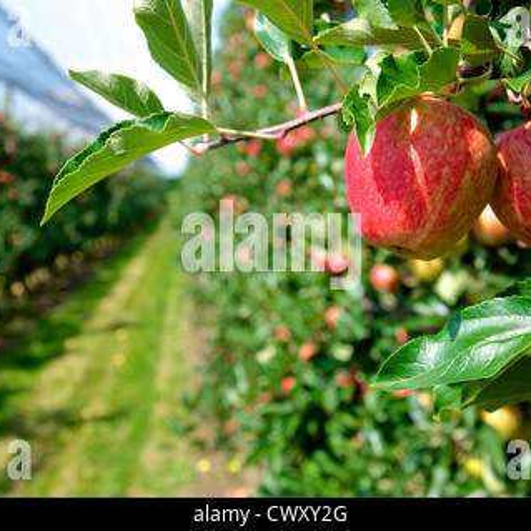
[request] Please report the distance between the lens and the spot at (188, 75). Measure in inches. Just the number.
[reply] 17.8
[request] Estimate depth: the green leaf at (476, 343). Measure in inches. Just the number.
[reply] 14.8
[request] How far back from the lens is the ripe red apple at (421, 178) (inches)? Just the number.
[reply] 16.7
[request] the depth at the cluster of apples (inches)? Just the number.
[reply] 16.6
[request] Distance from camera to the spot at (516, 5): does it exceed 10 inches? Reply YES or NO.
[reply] YES.
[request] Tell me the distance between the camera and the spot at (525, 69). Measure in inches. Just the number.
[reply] 15.8
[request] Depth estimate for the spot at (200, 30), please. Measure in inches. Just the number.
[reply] 17.3
